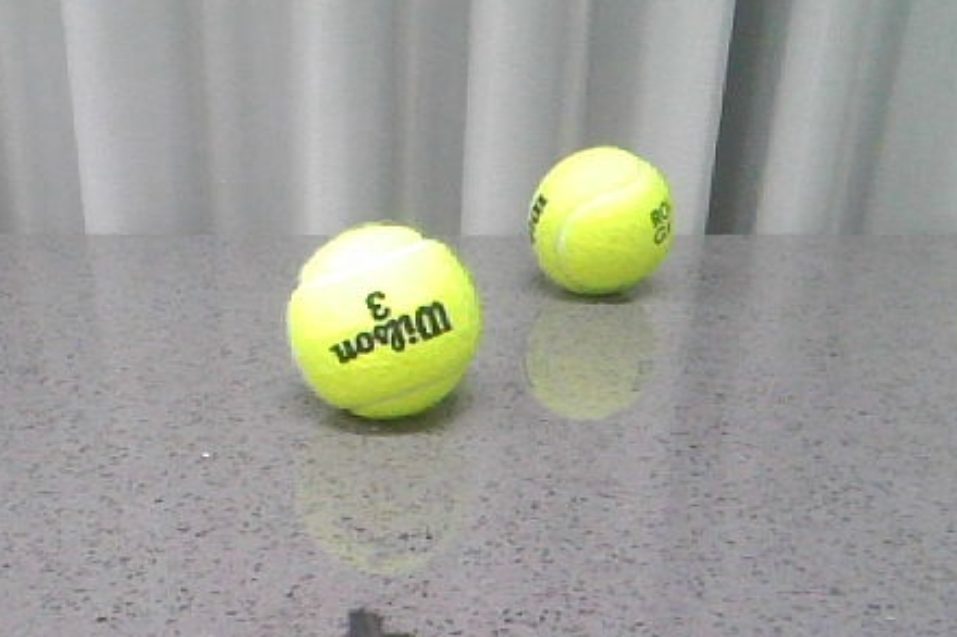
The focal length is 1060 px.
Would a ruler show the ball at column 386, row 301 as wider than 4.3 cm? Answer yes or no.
yes

